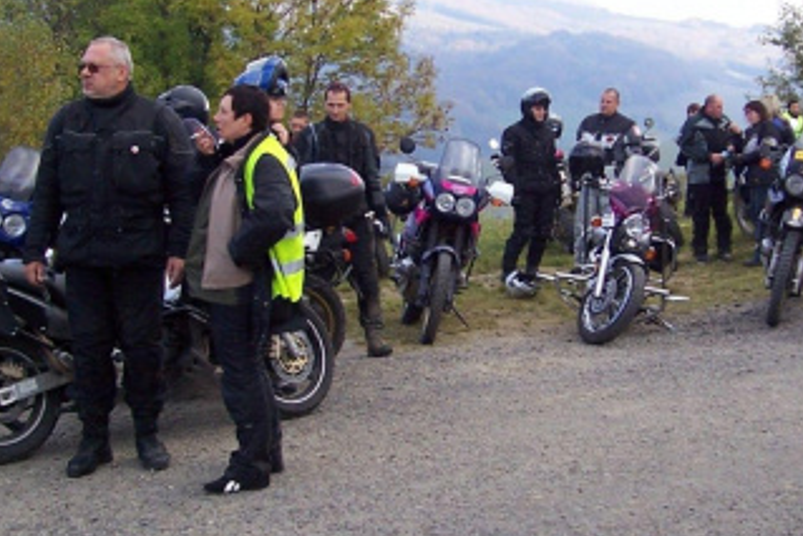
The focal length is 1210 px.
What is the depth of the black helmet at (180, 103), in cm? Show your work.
Opposite edges: (167, 89), (208, 121)
Real size ≈ 29.7 cm
Size in the image = sqrt((208 - 167)^2 + (121 - 89)^2) = 52 px
Distance = focal length * real size / size in the image = 1210 * 29.7 / 52 = 691.1 cm
